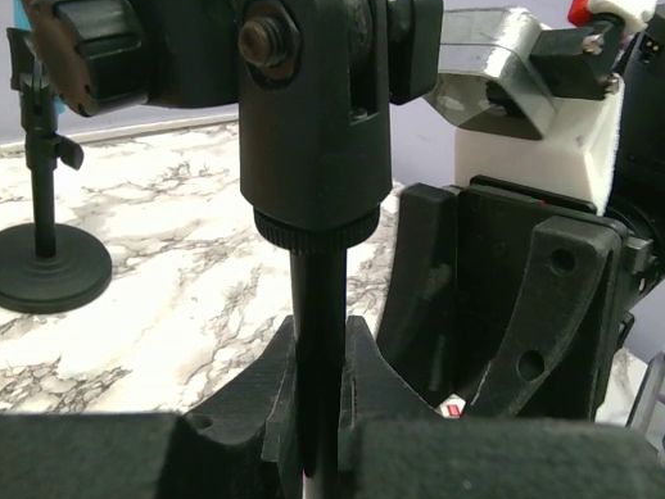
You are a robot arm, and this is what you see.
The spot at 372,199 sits 7.6 cm from the camera.
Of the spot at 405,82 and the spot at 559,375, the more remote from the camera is the spot at 559,375.
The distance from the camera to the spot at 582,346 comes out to 15.4 cm.
